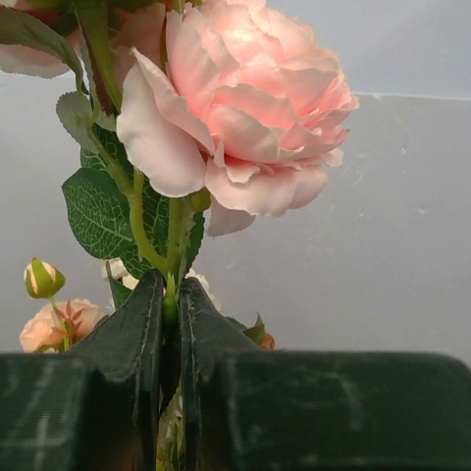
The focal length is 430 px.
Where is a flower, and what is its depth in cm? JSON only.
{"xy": [231, 118], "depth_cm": 9.0}
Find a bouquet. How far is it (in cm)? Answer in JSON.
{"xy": [204, 108], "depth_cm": 9.3}
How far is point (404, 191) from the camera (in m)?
0.422
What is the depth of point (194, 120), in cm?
8.9
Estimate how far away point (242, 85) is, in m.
0.091
